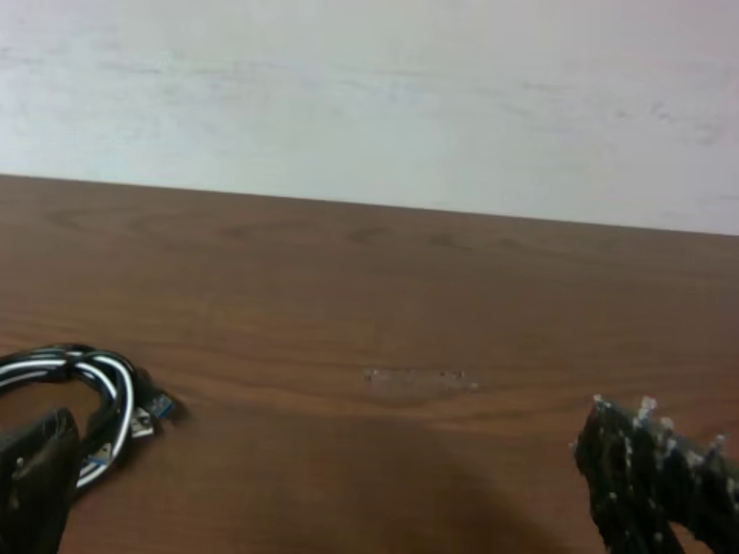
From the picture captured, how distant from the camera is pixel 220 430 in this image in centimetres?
30.1

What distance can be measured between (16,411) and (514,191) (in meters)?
0.54

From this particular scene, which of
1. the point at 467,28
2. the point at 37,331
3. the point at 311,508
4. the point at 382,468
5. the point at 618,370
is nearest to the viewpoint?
the point at 311,508

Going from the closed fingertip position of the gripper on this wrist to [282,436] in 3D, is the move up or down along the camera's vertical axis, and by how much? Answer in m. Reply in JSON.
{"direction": "down", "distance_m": 0.064}

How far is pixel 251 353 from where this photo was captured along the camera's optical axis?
36.5 centimetres

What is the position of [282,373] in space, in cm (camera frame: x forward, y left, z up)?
(35.1, 6.2, -6.8)

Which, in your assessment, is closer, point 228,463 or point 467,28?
point 228,463

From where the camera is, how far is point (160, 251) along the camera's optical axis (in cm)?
47.5

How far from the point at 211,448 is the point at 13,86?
1.731 ft

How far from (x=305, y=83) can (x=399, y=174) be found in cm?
15.1

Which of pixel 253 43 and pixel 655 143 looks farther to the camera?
pixel 655 143

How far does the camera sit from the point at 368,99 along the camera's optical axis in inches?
22.03

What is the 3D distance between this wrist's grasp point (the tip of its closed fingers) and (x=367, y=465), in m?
0.21

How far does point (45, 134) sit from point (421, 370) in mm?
538

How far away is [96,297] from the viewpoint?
15.78 inches

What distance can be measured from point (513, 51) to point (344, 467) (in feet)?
1.50

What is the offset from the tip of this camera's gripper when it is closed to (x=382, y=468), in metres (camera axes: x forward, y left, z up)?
(0.199, -0.017, -0.077)

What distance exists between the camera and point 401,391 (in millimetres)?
349

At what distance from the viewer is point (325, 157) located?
1.943ft

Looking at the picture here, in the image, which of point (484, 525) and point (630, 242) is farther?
point (630, 242)

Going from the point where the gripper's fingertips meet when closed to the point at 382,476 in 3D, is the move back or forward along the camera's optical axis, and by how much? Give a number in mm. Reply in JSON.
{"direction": "forward", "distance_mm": 194}

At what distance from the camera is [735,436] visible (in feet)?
1.15

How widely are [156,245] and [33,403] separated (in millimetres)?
216

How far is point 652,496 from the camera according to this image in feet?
0.27

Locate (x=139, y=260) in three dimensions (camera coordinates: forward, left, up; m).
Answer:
(0.455, 0.219, 0.015)

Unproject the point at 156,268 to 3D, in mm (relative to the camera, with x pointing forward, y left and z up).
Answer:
(447, 198, 8)

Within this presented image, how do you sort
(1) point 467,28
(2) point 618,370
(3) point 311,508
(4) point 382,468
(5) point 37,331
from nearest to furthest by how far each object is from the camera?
(3) point 311,508 → (4) point 382,468 → (5) point 37,331 → (2) point 618,370 → (1) point 467,28
